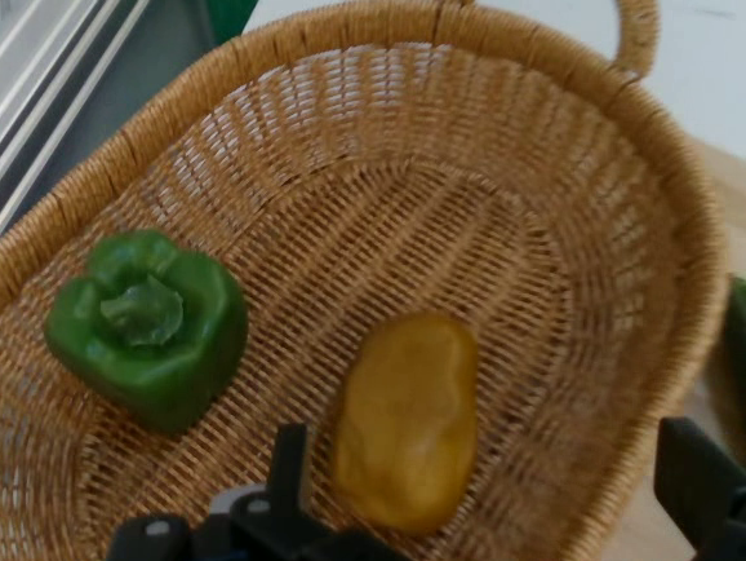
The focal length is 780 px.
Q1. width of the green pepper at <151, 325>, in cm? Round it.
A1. 8

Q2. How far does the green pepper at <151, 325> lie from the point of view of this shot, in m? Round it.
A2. 0.31

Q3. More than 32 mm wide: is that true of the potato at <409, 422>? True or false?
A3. true

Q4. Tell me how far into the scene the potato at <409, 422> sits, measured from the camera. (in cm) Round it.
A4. 30

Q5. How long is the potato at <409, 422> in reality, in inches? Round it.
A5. 3

